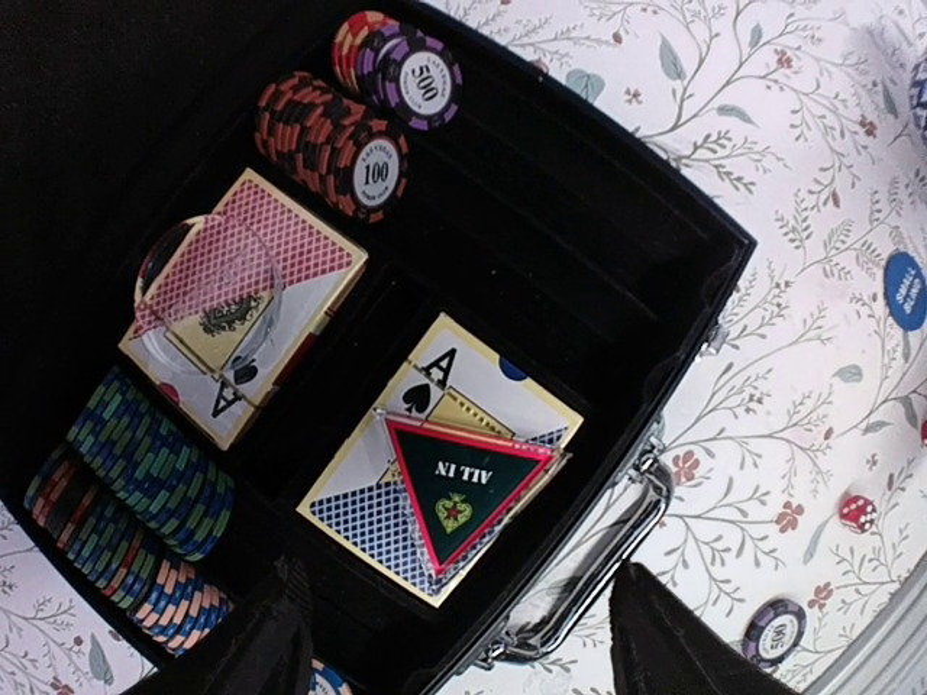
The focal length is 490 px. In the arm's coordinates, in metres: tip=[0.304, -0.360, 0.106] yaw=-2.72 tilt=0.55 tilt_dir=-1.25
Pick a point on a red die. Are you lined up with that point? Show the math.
Red die: at (858, 510)
Where the gripper would land: (448, 510)
Gap right in the picture ≈ 0.215 m
Gap up in the picture ≈ -0.029 m
Picture right, in the arm's axes = (cos(yaw), sin(yaw)) = (cos(-2.72), sin(-2.72)) = (-0.912, -0.409)
Picture up, in the arm's axes = (-sin(yaw), cos(yaw)) = (0.409, -0.912)
Move = gap right * picture right + gap up * picture up = 0.215 * (-0.912, -0.409) + (-0.029) * (0.409, -0.912) = (-0.208, -0.061) m
Target = tip + move = (0.304, -0.360) + (-0.208, -0.061) = (0.096, -0.421) m
Length of the move = sqrt((-0.208)^2 + (-0.061)^2) = 0.217 m
Lined up (within 0.02 m)? 0.217 >= 0.02, so no
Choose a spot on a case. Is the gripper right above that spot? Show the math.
Case: at (539, 228)
Where the gripper would land: (448, 510)
Gap right in the picture ≈ 0.035 m
Gap up in the picture ≈ 0.103 m
Picture right, in the arm's axes = (cos(yaw), sin(yaw)) = (cos(-2.72), sin(-2.72)) = (-0.912, -0.409)
Picture up, in the arm's axes = (-sin(yaw), cos(yaw)) = (0.409, -0.912)
Move = gap right * picture right + gap up * picture up = 0.035 * (-0.912, -0.409) + 0.103 * (0.409, -0.912) = (0.010, -0.108) m
Target = tip + move = (0.304, -0.360) + (0.010, -0.108) = (0.314, -0.468) m
Length of the move = sqrt(0.010^2 + (-0.108)^2) = 0.108 m
Lined up (within 0.02 m)? 0.108 >= 0.02, so no
